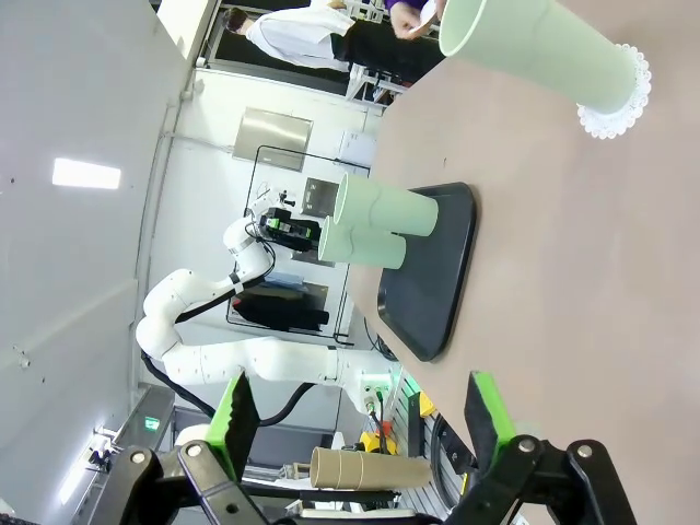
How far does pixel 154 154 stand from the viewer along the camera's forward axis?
372.0 centimetres

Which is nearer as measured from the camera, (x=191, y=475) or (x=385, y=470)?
(x=191, y=475)

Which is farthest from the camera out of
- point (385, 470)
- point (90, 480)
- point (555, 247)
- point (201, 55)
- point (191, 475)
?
point (201, 55)

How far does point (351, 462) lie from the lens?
2.406ft

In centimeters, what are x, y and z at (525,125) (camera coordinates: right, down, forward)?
(20.1, -17.6, 41.8)

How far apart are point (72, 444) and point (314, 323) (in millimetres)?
2797

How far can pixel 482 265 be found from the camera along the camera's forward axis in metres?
0.48

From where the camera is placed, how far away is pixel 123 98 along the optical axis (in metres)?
2.67

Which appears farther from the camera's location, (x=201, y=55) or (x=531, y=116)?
(x=201, y=55)

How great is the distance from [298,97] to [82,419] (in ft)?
13.16

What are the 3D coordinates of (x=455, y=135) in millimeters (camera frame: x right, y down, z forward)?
(165, -230, 618)

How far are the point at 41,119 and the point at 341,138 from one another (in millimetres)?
3094

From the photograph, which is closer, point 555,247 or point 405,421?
point 555,247

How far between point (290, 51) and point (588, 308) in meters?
2.59

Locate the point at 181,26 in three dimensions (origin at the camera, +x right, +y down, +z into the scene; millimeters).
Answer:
(-1925, -2723, 3486)

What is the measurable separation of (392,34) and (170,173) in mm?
3016

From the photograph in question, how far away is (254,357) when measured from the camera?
1.00m

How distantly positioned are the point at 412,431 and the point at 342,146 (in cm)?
370.3

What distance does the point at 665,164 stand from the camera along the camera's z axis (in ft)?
0.72

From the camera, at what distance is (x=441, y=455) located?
0.74 meters

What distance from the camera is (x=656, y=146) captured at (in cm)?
23.0

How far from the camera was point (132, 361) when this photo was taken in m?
4.01

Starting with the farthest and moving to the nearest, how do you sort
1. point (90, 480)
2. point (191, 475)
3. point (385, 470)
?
1. point (90, 480)
2. point (385, 470)
3. point (191, 475)
